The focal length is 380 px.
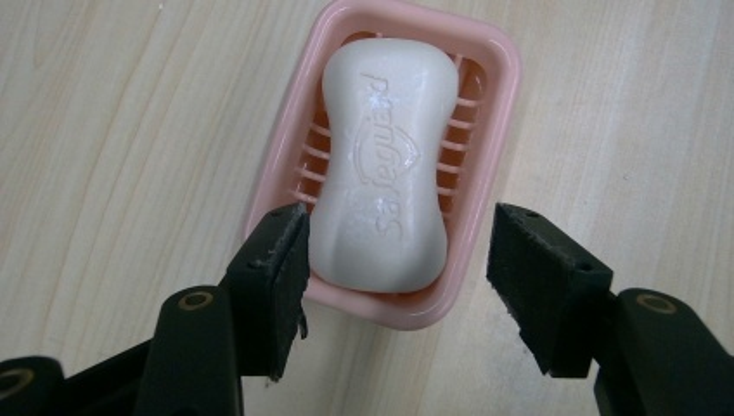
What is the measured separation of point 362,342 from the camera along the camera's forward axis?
6.56 inches

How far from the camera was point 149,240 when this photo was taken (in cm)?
17.7

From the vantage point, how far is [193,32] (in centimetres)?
18.4

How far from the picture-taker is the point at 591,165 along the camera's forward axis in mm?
167

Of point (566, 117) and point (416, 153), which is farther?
point (566, 117)

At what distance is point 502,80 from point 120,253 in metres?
0.186

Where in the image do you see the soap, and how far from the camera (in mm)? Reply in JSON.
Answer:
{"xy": [386, 163], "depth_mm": 125}

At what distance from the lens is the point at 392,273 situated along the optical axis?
0.126 meters

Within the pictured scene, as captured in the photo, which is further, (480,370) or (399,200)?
(480,370)

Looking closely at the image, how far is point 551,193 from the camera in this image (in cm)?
16.7

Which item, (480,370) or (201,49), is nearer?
(480,370)

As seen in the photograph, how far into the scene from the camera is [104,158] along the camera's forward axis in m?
0.182

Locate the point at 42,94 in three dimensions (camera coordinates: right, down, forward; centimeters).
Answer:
(-16.3, -5.7, 18.7)

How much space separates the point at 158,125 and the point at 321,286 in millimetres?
117

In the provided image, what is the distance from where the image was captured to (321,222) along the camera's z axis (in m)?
0.127

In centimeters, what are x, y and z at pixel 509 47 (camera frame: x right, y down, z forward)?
(5.4, -6.1, 14.1)

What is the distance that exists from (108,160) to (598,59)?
23.7cm

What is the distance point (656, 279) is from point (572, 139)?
7.1cm
